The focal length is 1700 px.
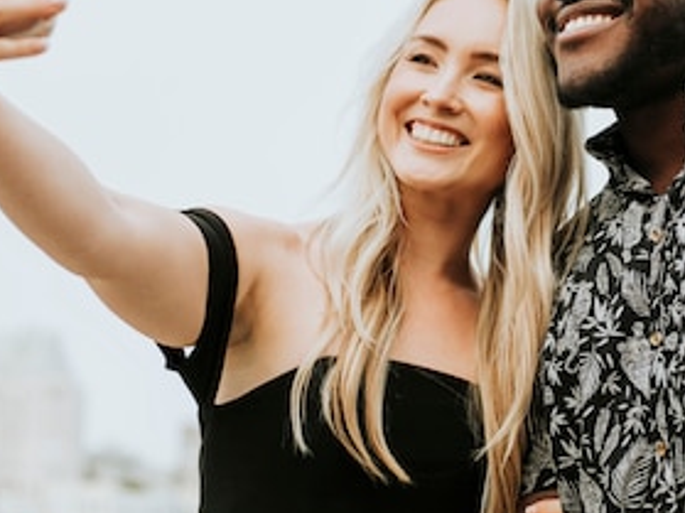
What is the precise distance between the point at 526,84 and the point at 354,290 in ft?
1.81

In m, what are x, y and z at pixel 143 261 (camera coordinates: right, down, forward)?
(-0.34, 0.01, 2.97)

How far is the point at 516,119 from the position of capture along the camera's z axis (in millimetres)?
3422

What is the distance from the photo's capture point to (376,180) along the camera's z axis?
3561 millimetres

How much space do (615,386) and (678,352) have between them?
0.23 metres

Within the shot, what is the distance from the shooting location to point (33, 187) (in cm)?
267

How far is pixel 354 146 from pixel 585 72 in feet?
2.82

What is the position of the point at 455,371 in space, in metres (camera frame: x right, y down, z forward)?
(0.22, 0.23, 3.35)

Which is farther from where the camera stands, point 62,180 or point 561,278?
point 561,278

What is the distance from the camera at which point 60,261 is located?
2879mm

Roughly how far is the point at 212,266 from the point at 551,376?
0.67 m

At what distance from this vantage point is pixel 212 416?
3.29 m

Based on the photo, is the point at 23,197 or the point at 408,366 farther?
the point at 408,366

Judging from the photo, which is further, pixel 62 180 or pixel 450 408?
pixel 450 408

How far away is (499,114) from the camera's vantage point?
347cm

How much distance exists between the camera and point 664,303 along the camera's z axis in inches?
105

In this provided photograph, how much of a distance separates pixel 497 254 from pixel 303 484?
0.70 meters

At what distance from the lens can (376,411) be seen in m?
3.18

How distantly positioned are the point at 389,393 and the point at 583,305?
0.49m

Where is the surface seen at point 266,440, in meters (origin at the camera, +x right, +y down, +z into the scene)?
(-0.14, 0.34, 3.21)

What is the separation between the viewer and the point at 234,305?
3242mm
